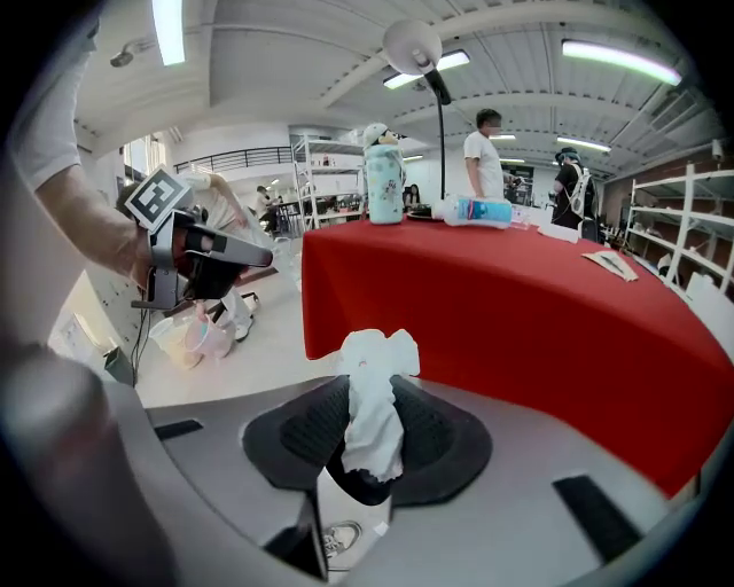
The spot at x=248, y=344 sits 1.119 meters from the camera.
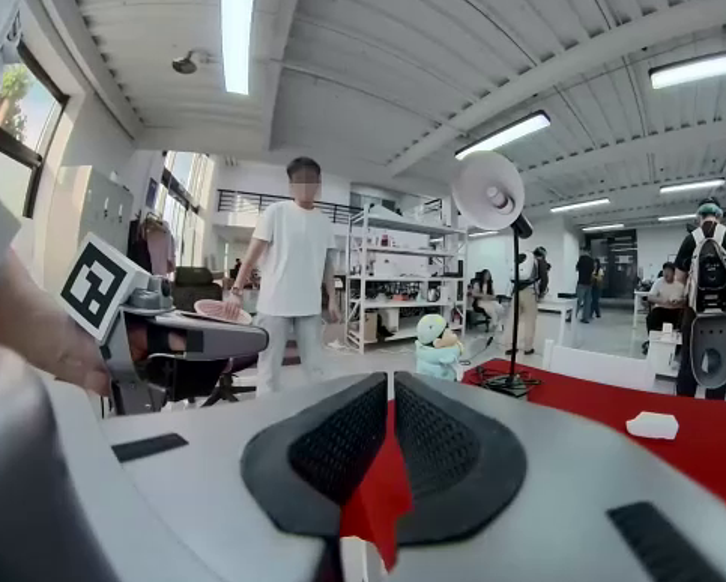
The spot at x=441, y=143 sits 2.286 meters from the camera.
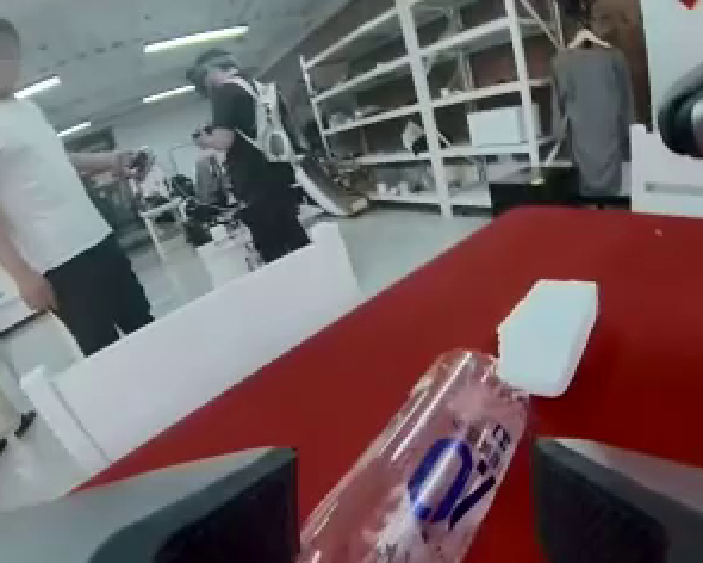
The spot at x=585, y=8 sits 1.554 meters from the camera.
